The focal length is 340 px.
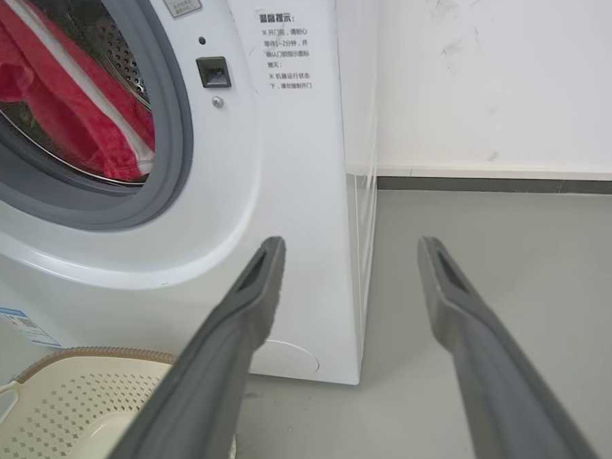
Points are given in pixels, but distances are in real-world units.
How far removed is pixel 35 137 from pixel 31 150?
0.94 inches

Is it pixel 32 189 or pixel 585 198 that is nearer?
pixel 32 189

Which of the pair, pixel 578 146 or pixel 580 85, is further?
pixel 578 146

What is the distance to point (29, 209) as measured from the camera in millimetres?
429

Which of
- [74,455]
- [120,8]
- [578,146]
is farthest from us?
[578,146]

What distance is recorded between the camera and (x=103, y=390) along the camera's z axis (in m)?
0.54

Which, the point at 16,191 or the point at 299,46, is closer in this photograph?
the point at 299,46

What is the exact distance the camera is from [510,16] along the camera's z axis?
2.056 feet

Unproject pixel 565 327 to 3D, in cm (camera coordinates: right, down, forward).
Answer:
(46.7, 17.7, 54.6)

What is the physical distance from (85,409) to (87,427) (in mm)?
32

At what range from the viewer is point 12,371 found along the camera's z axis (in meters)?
0.66

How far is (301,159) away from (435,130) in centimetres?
67.2

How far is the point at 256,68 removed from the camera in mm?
236

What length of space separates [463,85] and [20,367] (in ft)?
3.55

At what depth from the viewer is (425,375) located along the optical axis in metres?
0.53

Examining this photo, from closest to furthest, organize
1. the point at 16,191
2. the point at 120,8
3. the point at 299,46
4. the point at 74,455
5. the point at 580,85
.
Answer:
the point at 299,46 < the point at 120,8 < the point at 16,191 < the point at 74,455 < the point at 580,85

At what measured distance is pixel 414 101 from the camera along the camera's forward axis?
79.3 centimetres

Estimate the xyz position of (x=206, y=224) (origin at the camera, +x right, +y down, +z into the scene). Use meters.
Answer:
(-0.106, -0.006, 0.377)

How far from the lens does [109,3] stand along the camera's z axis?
249mm

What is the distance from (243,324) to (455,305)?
0.05m

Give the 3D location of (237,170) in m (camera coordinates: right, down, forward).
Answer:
(-0.063, -0.055, 0.319)

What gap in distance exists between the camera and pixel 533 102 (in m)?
0.71

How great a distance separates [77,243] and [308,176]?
341 mm
